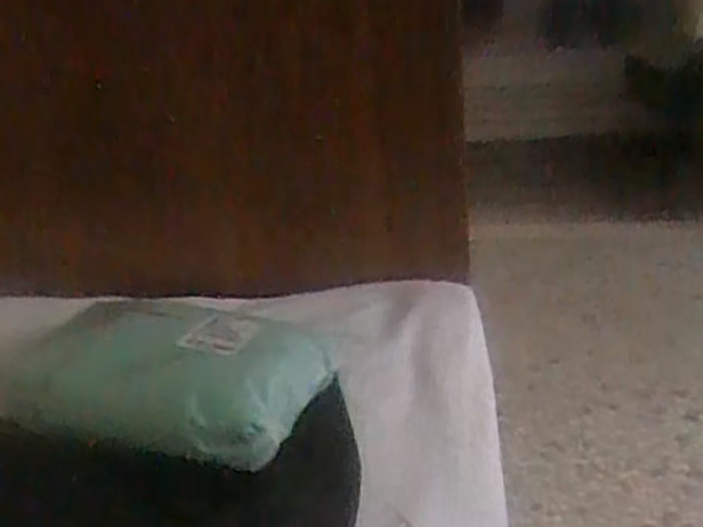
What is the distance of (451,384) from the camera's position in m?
0.64

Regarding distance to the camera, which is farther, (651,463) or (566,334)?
(566,334)

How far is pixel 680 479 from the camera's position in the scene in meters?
1.19

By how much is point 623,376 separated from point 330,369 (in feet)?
2.94

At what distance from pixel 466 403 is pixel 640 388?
82.7 centimetres

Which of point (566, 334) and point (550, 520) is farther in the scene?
point (566, 334)

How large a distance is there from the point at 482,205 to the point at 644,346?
1.190ft

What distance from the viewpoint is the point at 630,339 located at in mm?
1427

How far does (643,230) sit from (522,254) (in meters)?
0.28

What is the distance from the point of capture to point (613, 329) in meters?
1.45

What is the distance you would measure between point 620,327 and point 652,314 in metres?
0.06

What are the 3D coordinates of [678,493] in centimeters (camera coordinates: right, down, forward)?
(46.2, 32.5, 117.7)

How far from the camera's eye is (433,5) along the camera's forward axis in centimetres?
42.2

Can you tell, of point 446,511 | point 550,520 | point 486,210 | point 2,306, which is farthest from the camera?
point 486,210

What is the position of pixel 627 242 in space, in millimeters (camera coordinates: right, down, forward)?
(522, -40, 1575)

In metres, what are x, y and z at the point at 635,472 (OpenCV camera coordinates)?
(0.416, 0.307, 1.219)

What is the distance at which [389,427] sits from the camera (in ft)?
1.95

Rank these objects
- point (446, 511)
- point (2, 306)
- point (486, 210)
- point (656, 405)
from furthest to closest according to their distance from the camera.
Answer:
point (486, 210), point (656, 405), point (2, 306), point (446, 511)

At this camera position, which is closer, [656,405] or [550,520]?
[550,520]

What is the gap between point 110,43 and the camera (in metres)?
0.50

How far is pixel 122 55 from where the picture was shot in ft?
1.65

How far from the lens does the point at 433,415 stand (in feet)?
2.00

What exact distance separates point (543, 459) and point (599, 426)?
0.12m
